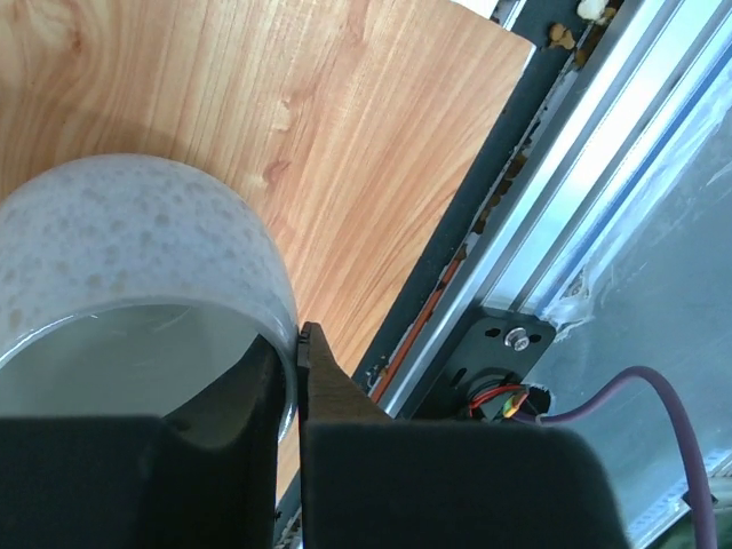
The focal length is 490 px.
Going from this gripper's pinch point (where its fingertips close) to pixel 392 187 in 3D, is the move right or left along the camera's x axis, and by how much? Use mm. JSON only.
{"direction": "right", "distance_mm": 32}

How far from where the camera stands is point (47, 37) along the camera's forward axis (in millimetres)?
131

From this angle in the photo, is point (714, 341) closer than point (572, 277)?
No

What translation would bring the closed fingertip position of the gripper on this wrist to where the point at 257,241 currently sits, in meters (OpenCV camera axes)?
(-0.008, -0.027, -0.017)

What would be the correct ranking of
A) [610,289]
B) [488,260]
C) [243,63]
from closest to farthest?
[243,63]
[488,260]
[610,289]

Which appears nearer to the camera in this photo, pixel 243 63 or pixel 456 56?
pixel 243 63

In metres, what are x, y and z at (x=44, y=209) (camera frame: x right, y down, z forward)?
(-0.076, -0.015, 0.108)

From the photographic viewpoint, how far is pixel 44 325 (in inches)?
3.50

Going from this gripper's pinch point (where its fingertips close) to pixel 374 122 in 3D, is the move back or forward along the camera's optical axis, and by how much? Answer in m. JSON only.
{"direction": "forward", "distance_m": 0.042}

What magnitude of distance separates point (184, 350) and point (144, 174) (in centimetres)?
6.9

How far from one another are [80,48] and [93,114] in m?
0.02

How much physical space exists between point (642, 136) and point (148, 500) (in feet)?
0.91

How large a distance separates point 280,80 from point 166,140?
0.04 meters

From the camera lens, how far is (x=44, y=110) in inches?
5.54

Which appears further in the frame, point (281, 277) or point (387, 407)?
point (387, 407)

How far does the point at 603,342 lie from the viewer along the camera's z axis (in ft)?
1.14

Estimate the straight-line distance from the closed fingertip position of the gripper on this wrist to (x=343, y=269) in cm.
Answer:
8.0

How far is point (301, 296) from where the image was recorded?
224 mm

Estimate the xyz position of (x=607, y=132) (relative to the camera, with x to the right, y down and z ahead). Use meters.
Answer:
(0.113, -0.067, 0.242)

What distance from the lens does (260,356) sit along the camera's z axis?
0.11 m

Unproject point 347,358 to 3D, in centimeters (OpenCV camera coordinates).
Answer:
(-1.1, 4.4, 25.9)

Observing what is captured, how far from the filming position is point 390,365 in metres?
0.31

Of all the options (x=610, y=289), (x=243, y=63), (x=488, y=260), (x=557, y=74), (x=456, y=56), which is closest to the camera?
(x=243, y=63)

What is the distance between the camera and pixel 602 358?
0.36 meters

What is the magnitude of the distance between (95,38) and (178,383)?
11.3 centimetres

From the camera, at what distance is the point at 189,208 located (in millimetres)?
118

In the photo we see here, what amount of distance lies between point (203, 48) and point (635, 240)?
0.26 meters
